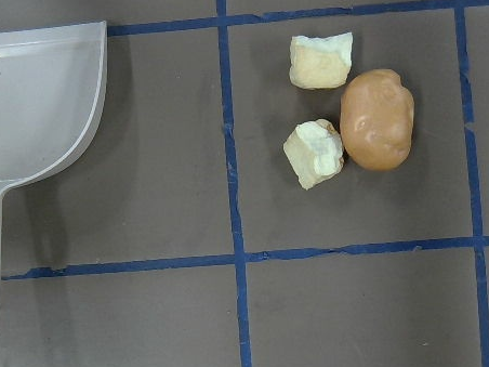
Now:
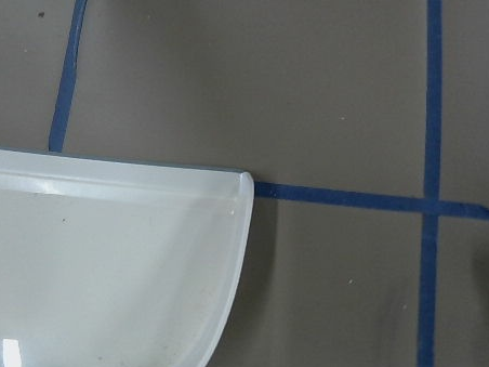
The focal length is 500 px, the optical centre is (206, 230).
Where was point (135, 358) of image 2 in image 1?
[61, 147]
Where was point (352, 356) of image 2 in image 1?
[185, 121]
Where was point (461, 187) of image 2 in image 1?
[239, 5]
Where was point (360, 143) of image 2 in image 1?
out of view
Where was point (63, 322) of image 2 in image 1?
[15, 134]
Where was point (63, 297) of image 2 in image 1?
[12, 120]
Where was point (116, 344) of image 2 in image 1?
[49, 141]
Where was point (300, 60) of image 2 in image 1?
out of view
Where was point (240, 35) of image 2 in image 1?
out of view
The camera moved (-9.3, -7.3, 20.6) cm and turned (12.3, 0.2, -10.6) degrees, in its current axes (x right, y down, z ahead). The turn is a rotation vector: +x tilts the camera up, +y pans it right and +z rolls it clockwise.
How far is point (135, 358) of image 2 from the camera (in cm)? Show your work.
Same point in image 1: (61, 147)
Lens distortion: small
Corrected for the turn = (61, 147) rotated by (-12.3, -0.2, 10.6) degrees = (69, 230)
Shift in y = 230 - 358 = -128 px
Pixels from centre = 230 - 230 = 0 px
Depth = (focal length * move down - pixels from centre * move ahead) / shift = (500 * (-7.3) - 0 * 20.6) / (-128) = (-3650 - 0) / (-128) = -3650 / (-128) = 28.5 cm
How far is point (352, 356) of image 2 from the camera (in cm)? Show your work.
Same point in image 1: (185, 121)
Lens distortion: small
Corrected for the turn = (185, 121) rotated by (-12.3, -0.2, 10.6) degrees = (194, 227)
Shift in x = 194 - 352 = -158 px
Pixels from centre = 194 - 206 = -12 px
Depth = (focal length * move right - pixels from centre * move ahead) / shift = (500 * (-9.3) - (-12) * 20.6) / (-158) = (-4650 - (-247.2)) / (-158) = -4402.8 / (-158) = 27.9 cm
